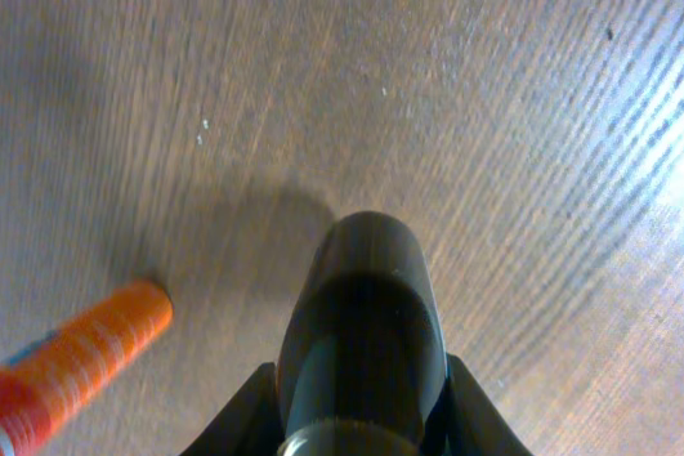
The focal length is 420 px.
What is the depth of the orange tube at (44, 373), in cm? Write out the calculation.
Real size ≈ 2.7 cm
Endpoints: (28, 348), (72, 417)
Apparent size = √((72 - 28)² + (417 - 348)²) = 82 px
Depth = focal length · real size / apparent size = 420 · 2.7 / 82 = 13.8 cm
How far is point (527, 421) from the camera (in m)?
0.186
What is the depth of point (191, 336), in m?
0.198
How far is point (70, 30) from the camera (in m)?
0.165
